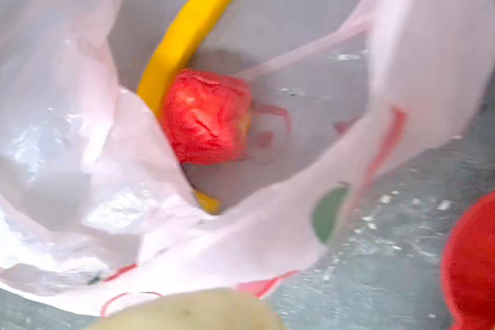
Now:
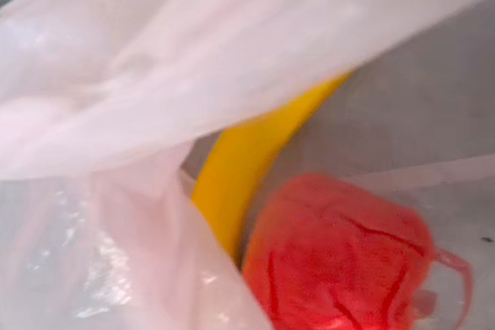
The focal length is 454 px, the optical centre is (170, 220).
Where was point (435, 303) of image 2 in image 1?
[271, 137]
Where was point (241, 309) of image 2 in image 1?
[137, 108]
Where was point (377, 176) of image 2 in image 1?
[239, 75]
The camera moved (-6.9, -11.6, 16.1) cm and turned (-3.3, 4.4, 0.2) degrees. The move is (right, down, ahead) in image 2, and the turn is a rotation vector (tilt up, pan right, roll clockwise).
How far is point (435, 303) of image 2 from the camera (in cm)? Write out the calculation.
Match in image 1: (271, 137)
Lens distortion: small, but non-square pixels can throw off triangulation
Depth by eye ≈ 20.3 cm
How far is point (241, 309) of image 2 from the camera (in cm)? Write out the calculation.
Match in image 1: (137, 108)
Lens distortion: small, but non-square pixels can throw off triangulation
Depth by eye ≈ 14.2 cm
